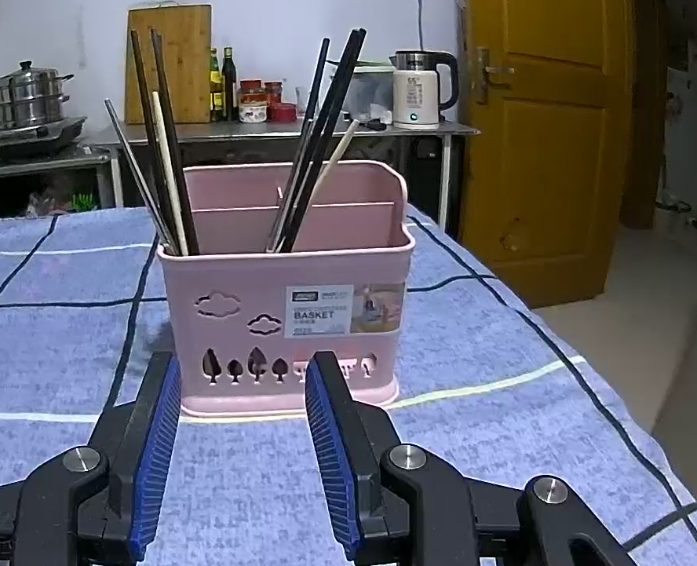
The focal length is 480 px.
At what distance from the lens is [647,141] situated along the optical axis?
2588 millimetres

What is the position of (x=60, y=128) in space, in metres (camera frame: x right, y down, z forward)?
(-0.838, -0.459, 1.191)

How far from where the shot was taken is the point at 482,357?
358 mm

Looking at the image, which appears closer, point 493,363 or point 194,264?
point 194,264

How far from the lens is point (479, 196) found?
5.358 ft

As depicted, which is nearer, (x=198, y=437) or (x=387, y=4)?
(x=198, y=437)

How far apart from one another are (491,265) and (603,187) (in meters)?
0.629

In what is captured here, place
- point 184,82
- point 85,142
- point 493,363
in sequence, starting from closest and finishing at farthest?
point 493,363 < point 85,142 < point 184,82

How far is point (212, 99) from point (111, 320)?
1371 mm

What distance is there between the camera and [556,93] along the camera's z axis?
5.113 ft

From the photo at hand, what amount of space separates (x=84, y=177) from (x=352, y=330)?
50.11 inches

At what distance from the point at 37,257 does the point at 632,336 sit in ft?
6.557

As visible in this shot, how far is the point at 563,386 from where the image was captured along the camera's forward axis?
32.0cm

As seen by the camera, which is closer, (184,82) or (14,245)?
(14,245)

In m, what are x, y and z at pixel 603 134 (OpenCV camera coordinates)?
(1.058, -0.554, 1.692)

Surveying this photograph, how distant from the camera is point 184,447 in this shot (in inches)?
10.22

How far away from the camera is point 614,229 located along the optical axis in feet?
6.258

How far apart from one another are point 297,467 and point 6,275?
41.2 cm

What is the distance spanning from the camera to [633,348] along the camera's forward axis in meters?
1.644

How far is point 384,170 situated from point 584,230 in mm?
1817

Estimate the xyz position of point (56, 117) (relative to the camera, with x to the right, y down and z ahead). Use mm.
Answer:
(-910, -528, 1264)

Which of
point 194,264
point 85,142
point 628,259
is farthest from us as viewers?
point 628,259

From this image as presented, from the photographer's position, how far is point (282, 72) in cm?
163.7
